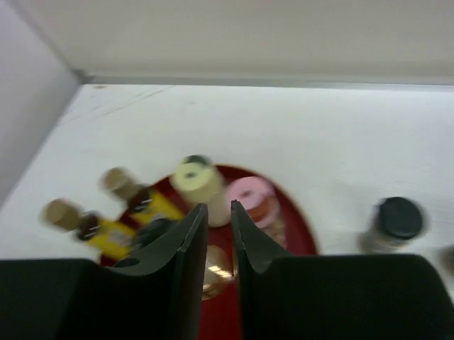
Q: Q: how far are the fingertips from the black-capped bottle at pixel (x=398, y=221)?
A: 184 mm
